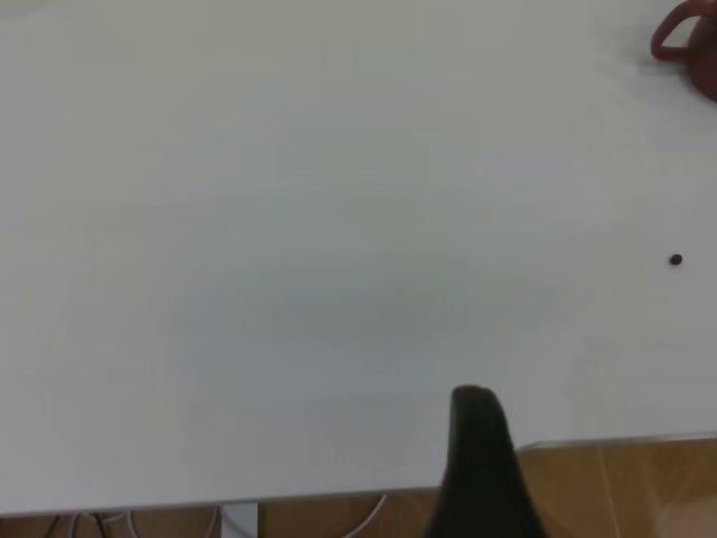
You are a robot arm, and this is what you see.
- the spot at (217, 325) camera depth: 0.50 meters
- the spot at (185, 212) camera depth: 0.55 meters
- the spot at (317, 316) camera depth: 0.51 meters
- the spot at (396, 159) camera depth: 0.57 meters
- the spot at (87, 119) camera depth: 0.59 meters
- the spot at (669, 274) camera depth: 0.52 meters
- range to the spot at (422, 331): 0.50 meters
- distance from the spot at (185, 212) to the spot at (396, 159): 0.18 meters
